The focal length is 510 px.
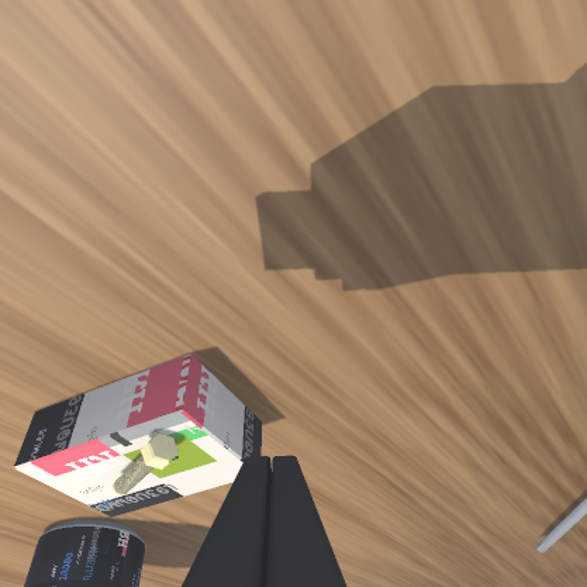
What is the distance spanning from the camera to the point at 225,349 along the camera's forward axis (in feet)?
0.575

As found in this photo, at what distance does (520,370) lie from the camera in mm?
187

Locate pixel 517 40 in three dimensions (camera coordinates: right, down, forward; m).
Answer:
(0.048, -0.054, 0.109)

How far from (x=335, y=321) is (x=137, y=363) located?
0.070 meters

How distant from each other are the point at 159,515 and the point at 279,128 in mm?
217

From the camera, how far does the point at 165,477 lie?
0.186m

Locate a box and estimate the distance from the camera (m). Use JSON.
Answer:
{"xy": [128, 418], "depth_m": 0.168}

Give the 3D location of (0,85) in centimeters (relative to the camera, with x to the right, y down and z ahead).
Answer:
(-6.1, -4.4, 11.6)

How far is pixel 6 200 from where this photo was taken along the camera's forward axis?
0.135 meters

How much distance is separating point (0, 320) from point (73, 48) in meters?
0.090

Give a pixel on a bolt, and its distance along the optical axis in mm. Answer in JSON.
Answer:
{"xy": [151, 458], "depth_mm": 159}

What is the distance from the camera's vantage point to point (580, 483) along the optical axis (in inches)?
10.03

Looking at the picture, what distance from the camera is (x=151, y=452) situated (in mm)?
160

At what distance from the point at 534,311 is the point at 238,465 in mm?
115

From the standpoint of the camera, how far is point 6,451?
0.706 feet

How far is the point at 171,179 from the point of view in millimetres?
131
